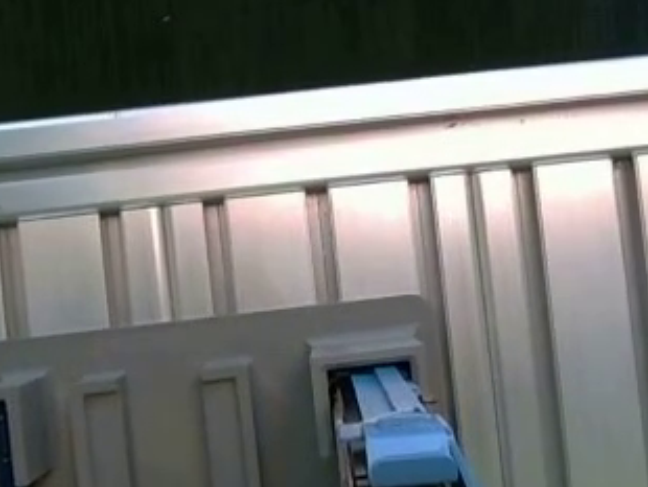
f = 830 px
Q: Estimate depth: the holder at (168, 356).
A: About 0.307 m.
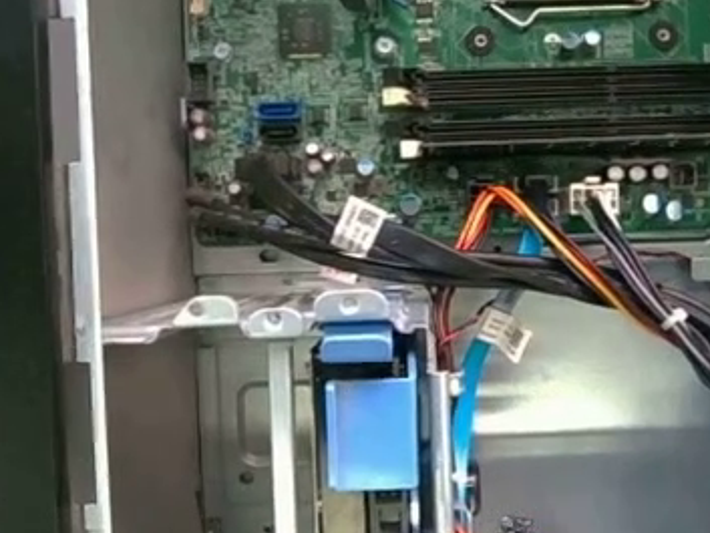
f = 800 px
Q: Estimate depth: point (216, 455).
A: About 0.350 m.
